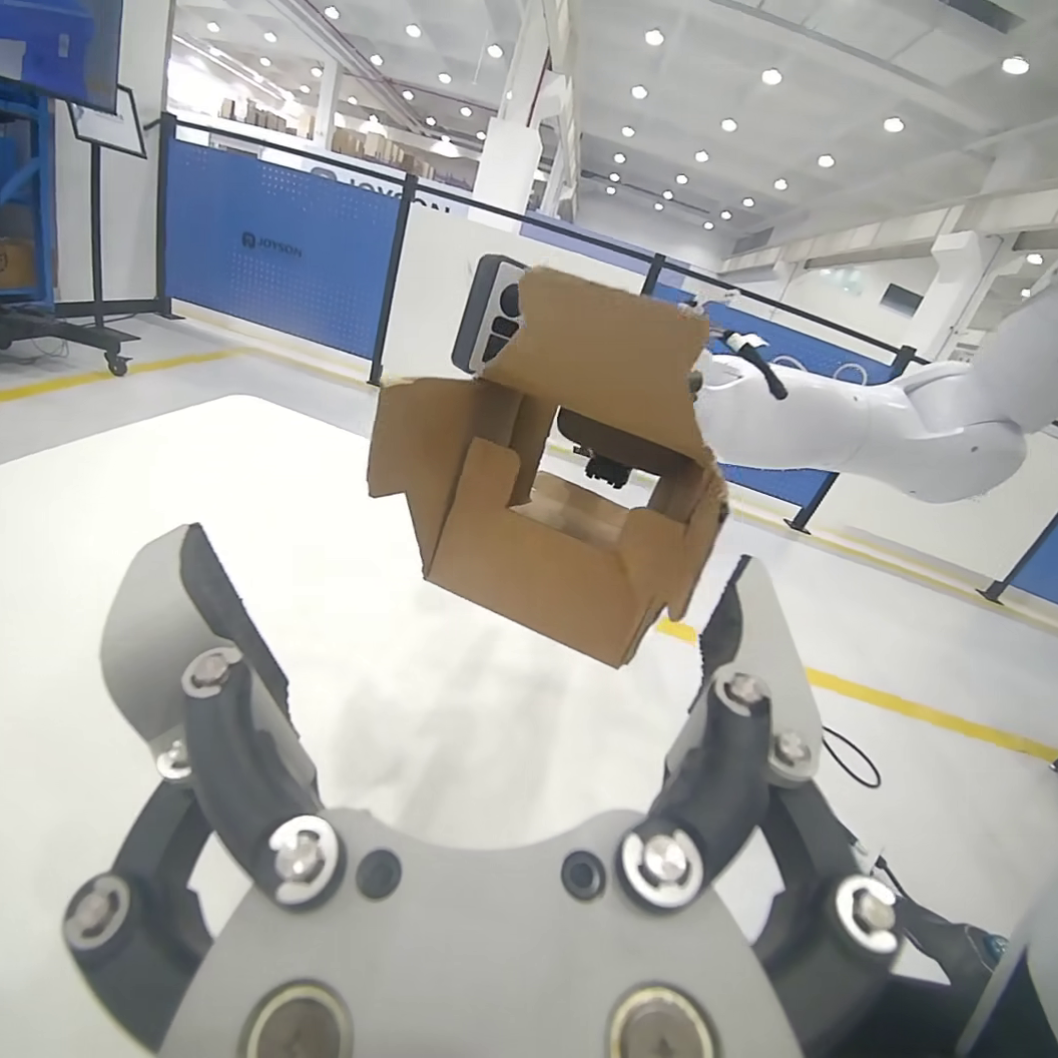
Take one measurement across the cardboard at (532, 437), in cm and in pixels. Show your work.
Real size ~ 10.1 cm
Endpoints: (406, 381), (718, 519)
Apparent size = sqrt((718 - 406)**2 + (519 - 381)**2) = 341 px
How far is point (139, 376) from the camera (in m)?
2.145
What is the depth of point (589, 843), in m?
0.063
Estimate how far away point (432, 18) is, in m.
3.898
